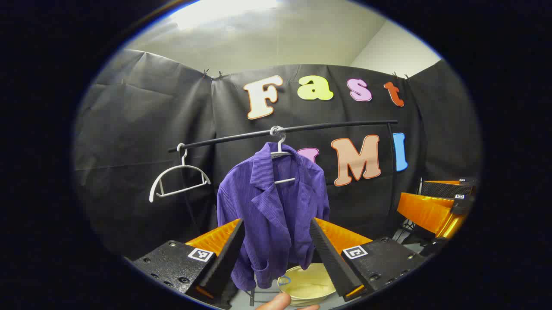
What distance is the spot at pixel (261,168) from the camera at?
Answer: 31.6 cm
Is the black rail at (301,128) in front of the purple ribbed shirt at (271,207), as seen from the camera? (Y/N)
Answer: N
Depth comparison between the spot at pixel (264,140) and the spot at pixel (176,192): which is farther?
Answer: the spot at pixel (264,140)
